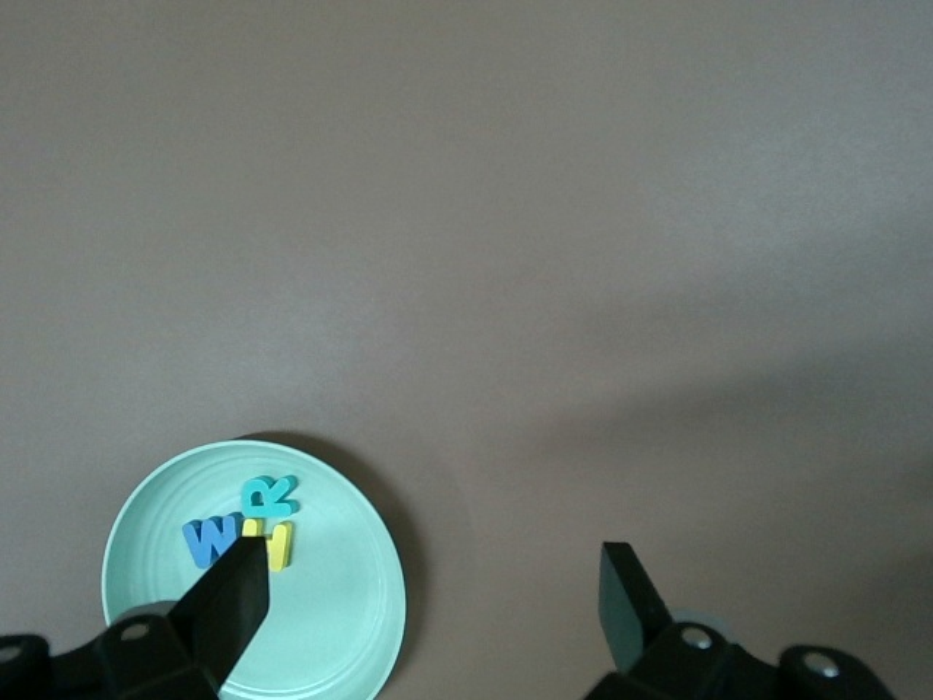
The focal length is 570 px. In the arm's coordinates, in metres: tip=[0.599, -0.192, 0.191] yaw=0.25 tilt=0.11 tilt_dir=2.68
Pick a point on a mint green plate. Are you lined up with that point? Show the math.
Mint green plate: pixel (328, 640)
Going straight down, the gripper lands at: (482, 448)
Offset right in the picture ≈ -0.104 m
Offset up in the picture ≈ -0.129 m
Picture right, in the arm's axes = (cos(yaw), sin(yaw)) = (cos(0.25), sin(0.25)) = (0.969, 0.247)
Picture up, in the arm's axes = (-sin(yaw), cos(yaw)) = (-0.247, 0.969)
Move = offset right * picture right + offset up * picture up = -0.104 * (0.969, 0.247) + (-0.129) * (-0.247, 0.969) = (-0.069, -0.151) m
Target = tip + move = (0.599, -0.192) + (-0.069, -0.151) = (0.530, -0.343) m
Distance to move = sqrt((-0.069)^2 + (-0.151)^2) = 0.166 m
Lined up (within 0.02 m)? 0.166 >= 0.02, so no
